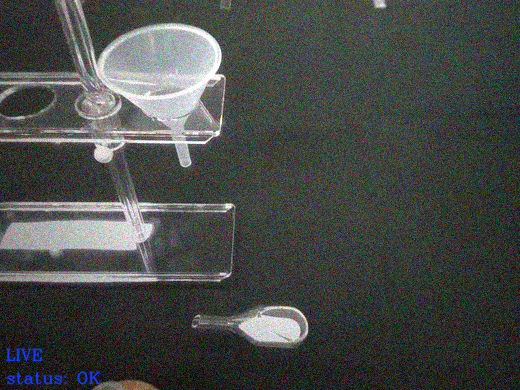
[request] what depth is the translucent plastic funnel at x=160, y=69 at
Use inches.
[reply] 15.1 inches
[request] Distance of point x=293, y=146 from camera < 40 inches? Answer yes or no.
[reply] Yes
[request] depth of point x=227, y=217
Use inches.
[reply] 21.7 inches
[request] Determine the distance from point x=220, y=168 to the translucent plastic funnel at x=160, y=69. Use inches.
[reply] 9.1 inches
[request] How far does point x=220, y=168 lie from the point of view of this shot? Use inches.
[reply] 23.8 inches
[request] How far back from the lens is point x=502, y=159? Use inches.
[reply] 24.4 inches
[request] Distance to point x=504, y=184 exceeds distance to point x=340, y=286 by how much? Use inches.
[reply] 3.8 inches
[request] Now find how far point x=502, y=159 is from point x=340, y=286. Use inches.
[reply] 11.2 inches
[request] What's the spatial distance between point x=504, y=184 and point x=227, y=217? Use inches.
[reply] 13.0 inches
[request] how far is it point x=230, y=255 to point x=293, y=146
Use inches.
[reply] 7.3 inches
